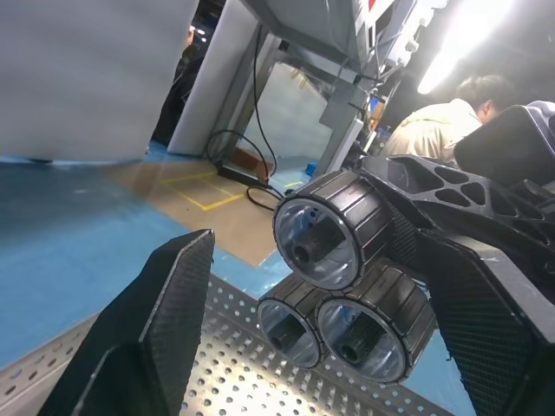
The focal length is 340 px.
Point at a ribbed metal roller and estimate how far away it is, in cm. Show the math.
Location: (336, 249)
Edges: (290, 267), (375, 191)
Size in pixels = √((375 − 290)² + (267 − 191)²) = 114 px
True size ≈ 3.7 cm
Depth = focal length × true size ÷ size in pixels = 340 × 3.7 ÷ 114 = 11.0 cm
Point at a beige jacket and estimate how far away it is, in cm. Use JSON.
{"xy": [430, 132], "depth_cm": 132.5}
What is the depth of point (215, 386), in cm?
30.4
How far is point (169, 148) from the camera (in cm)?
88.1
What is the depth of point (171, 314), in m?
0.069
